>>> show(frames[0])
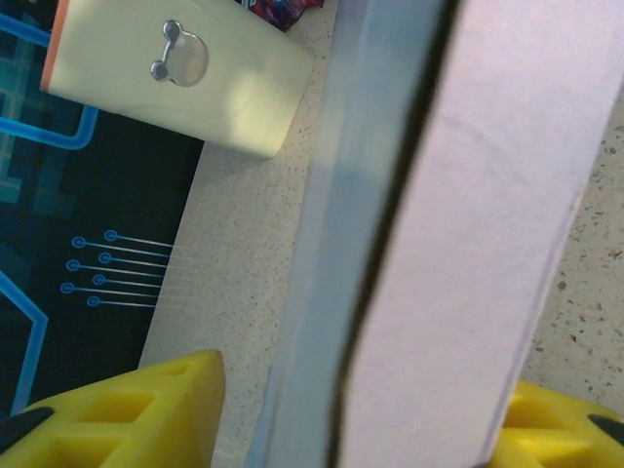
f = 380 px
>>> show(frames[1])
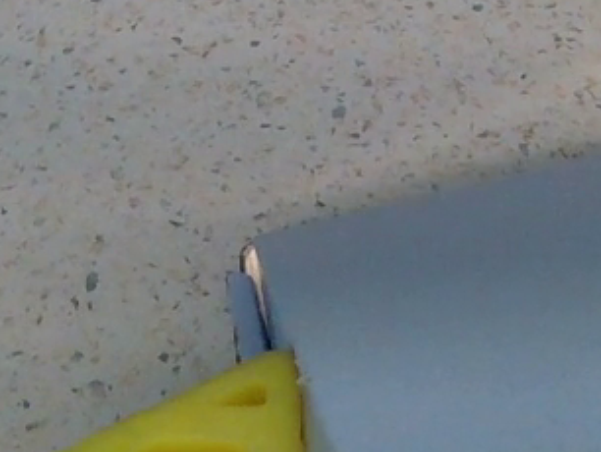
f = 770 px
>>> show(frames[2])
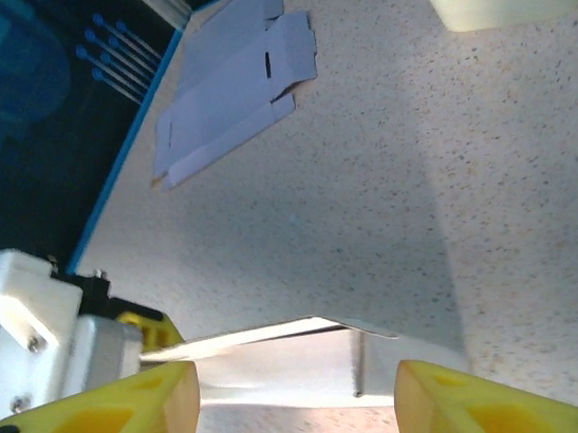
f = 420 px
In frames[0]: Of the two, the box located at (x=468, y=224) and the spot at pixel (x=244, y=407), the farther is the spot at pixel (x=244, y=407).
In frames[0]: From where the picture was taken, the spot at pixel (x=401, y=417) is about 0.049m away.
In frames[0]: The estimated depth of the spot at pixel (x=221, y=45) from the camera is 0.312m.
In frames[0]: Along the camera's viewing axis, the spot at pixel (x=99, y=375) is 0.635m out.
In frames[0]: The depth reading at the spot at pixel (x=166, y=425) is 0.061m.
